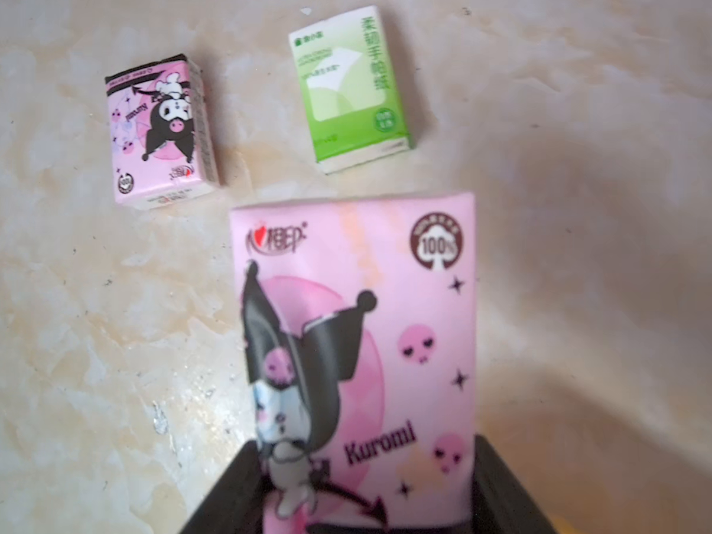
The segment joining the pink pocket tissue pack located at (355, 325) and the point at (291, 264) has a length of 1.7 cm.
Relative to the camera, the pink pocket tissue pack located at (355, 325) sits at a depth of 8.1 cm.
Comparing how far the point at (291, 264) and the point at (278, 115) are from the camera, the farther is the point at (278, 115).
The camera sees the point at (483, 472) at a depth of 8.7 cm.
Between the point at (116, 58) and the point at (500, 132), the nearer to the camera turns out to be the point at (500, 132).
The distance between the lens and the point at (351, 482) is 8.3 cm.
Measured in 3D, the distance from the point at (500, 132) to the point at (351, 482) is 20.1 cm.
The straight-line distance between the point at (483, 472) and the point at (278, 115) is 21.5 cm.
